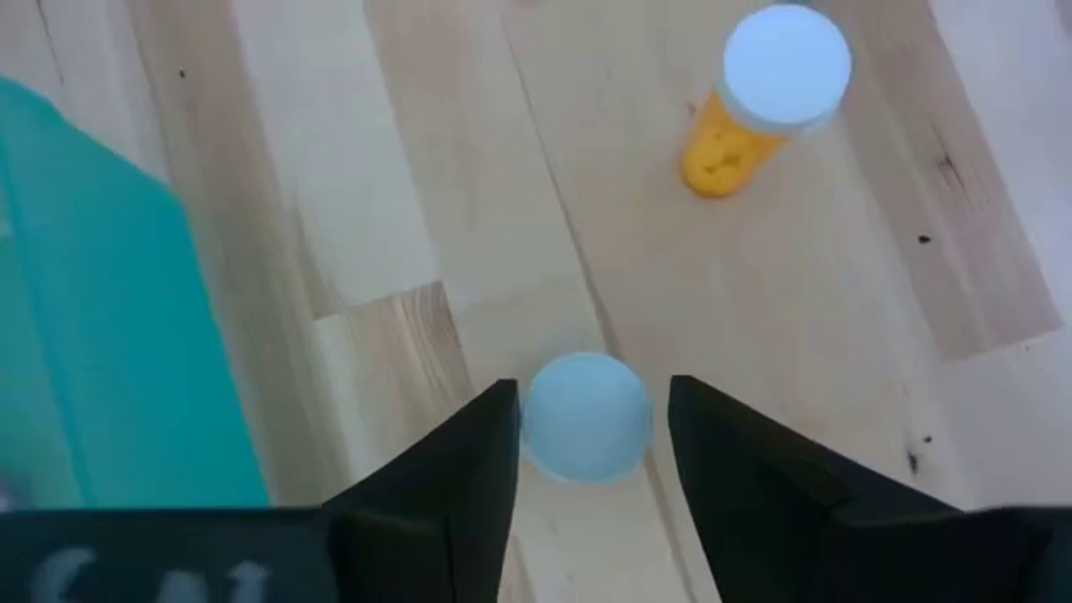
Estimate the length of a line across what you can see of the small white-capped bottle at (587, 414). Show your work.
Actual span ≈ 2.6 cm
Edges: (587, 352), (587, 481)
Apparent span = 481 − 352 = 129 px
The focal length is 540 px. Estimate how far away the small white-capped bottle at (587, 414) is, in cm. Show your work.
Distance = focal length × actual span ÷ apparent span = 540 × 2.6 ÷ 129 = 10.9 cm
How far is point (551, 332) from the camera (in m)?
0.172
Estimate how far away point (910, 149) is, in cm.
17.1
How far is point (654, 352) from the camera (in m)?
0.170
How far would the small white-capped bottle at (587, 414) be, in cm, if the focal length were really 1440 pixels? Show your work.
Distance = focal length × actual span ÷ apparent span = 1440 × 2.6 ÷ 129 = 29.0 cm
